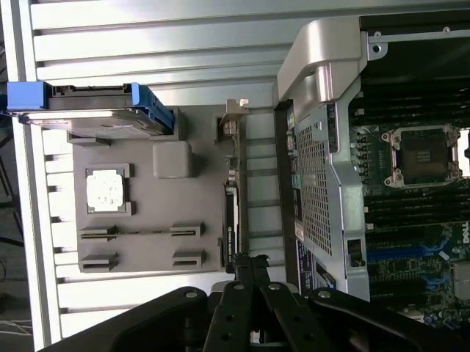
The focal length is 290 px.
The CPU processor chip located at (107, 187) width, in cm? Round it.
5
